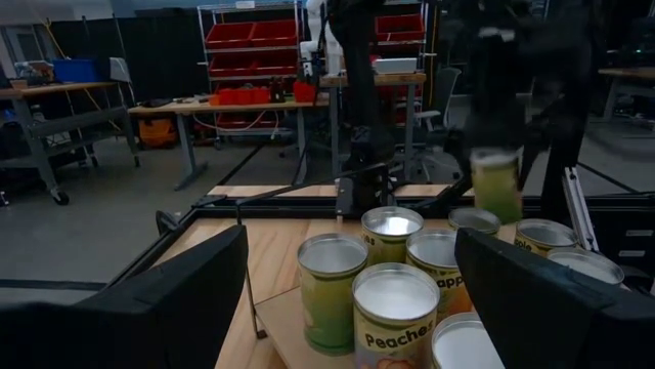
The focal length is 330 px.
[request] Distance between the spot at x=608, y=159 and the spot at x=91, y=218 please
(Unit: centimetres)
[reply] 492.1
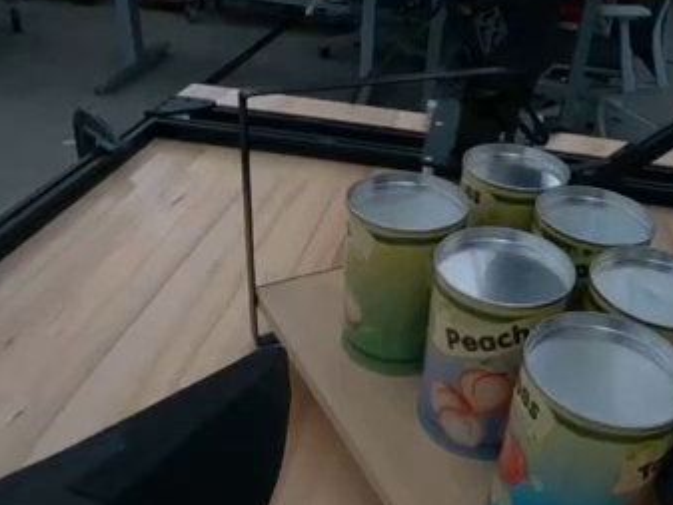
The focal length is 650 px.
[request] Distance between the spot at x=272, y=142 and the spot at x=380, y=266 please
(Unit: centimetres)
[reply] 43.7
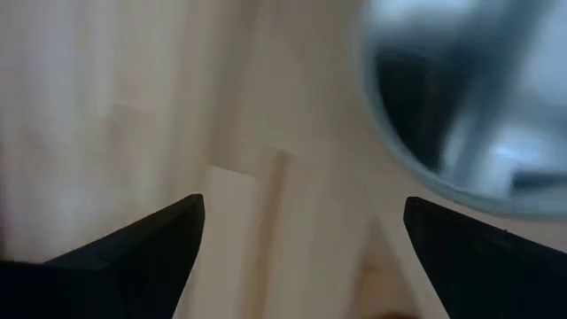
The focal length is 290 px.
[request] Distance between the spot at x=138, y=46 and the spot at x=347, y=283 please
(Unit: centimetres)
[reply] 24.1
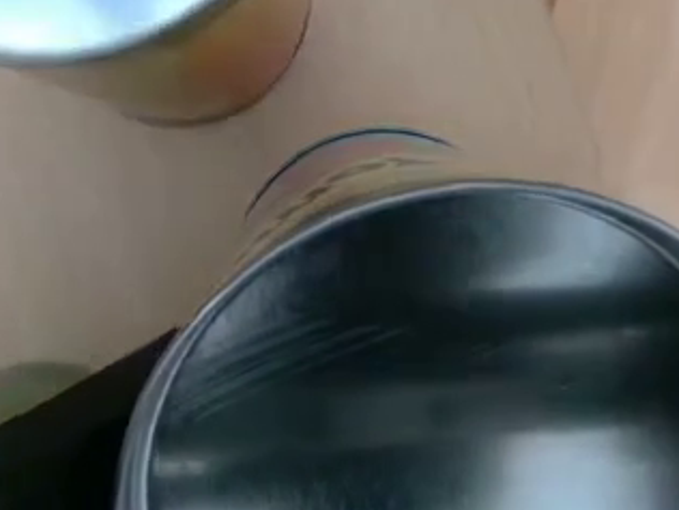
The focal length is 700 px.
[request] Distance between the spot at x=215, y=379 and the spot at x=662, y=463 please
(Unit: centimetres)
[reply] 4.7
